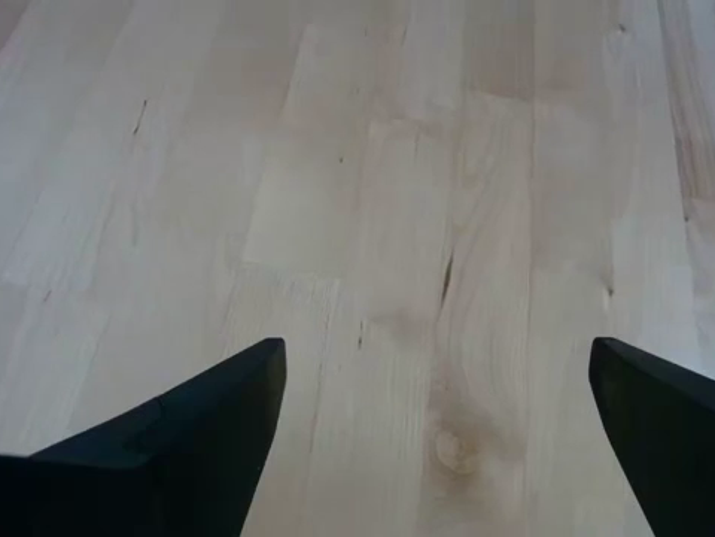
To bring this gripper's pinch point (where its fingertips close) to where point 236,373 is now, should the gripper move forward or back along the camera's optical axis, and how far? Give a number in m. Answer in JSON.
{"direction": "back", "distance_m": 0.022}

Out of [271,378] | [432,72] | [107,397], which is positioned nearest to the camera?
[271,378]

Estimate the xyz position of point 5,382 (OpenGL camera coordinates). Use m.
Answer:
(-0.138, -0.045, -0.196)

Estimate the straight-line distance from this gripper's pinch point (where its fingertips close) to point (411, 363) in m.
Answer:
0.11

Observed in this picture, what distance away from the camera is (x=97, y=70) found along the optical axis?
0.834 ft

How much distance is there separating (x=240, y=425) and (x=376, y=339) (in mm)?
138

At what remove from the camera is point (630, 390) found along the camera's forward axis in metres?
0.09

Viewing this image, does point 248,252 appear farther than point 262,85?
No

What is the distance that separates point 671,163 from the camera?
0.918 ft

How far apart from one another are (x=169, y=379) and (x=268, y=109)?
0.14 meters

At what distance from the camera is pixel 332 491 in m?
0.19

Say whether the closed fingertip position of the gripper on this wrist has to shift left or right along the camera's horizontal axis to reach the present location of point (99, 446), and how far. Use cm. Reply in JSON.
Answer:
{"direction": "left", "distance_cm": 5.0}

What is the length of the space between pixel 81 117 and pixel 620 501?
31.1cm

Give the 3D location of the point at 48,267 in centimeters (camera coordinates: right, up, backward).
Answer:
(-13.2, 0.0, -21.5)

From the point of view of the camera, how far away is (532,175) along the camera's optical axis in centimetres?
26.3

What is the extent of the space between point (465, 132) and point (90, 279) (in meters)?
0.20

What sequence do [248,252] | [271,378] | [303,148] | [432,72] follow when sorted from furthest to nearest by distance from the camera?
[432,72] > [303,148] > [248,252] > [271,378]

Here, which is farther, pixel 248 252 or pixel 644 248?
pixel 644 248

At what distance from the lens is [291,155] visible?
0.25 m

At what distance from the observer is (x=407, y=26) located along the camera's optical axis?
0.29 m

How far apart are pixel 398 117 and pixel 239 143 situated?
0.09 m

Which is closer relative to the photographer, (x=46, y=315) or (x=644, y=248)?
(x=46, y=315)

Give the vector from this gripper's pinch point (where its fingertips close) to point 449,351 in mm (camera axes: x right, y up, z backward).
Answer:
(25, -18, -113)

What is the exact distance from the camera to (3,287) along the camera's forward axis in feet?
0.69

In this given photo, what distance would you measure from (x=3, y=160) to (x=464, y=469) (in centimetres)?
24.9

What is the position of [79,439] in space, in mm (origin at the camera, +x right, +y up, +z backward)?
(-36, -22, -65)

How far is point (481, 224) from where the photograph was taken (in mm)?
248
